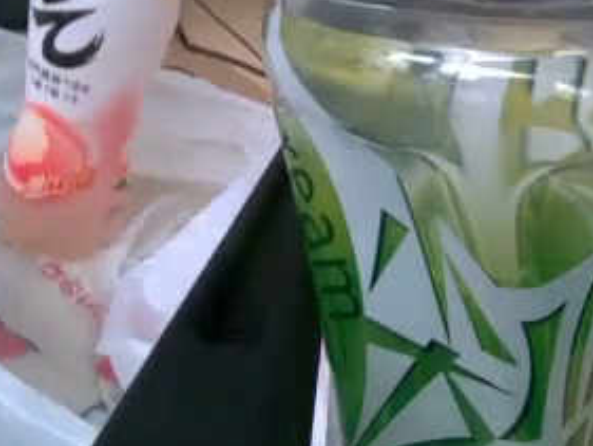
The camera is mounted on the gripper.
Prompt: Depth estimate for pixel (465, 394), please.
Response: 8.9 cm

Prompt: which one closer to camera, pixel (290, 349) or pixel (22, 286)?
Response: Pixel (290, 349)

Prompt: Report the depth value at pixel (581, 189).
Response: 7.1 cm

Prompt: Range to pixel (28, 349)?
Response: 35.0 cm

